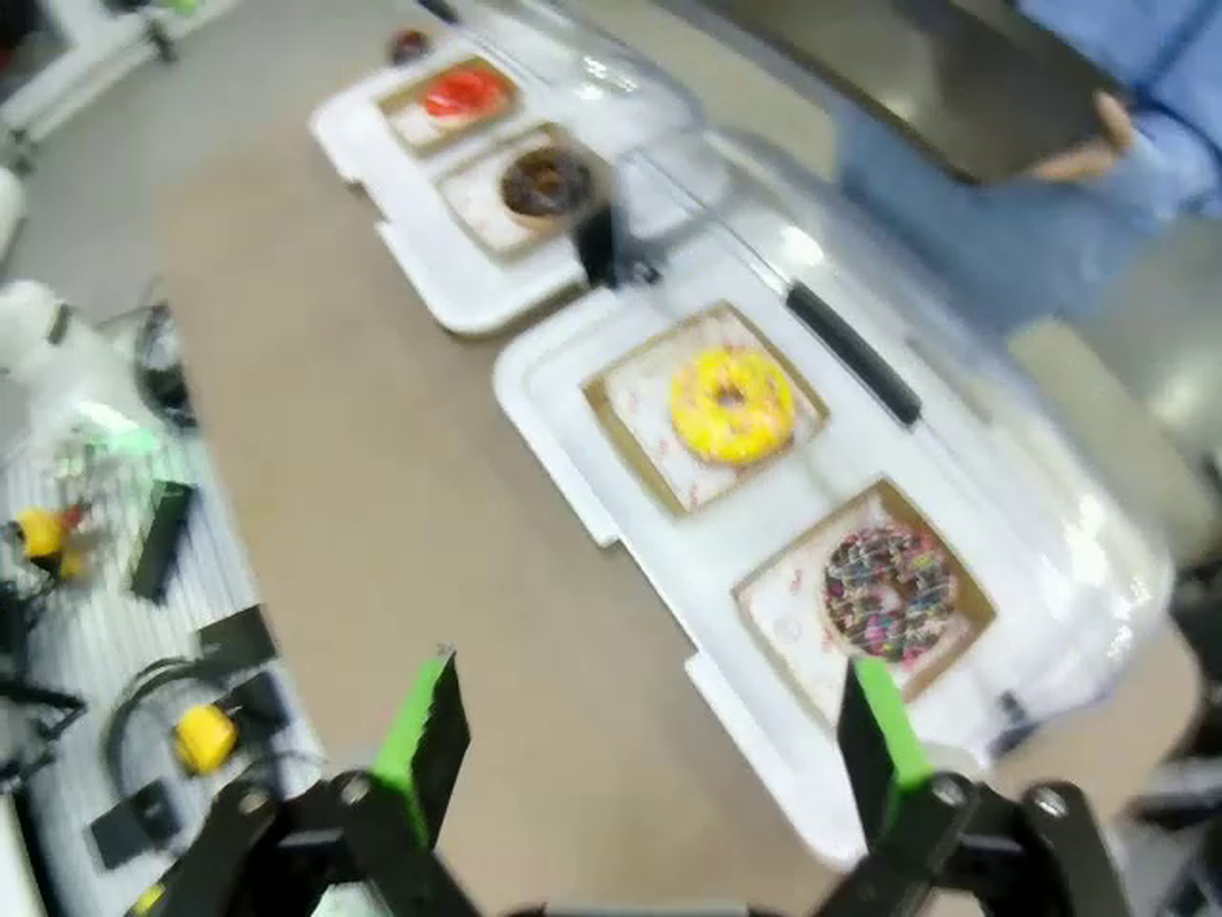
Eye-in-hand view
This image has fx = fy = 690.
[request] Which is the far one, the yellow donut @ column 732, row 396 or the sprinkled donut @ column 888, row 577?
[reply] the yellow donut
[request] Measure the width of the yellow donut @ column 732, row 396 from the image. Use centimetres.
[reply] 9.0 cm
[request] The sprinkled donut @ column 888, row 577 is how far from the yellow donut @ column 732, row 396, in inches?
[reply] 6.8 in
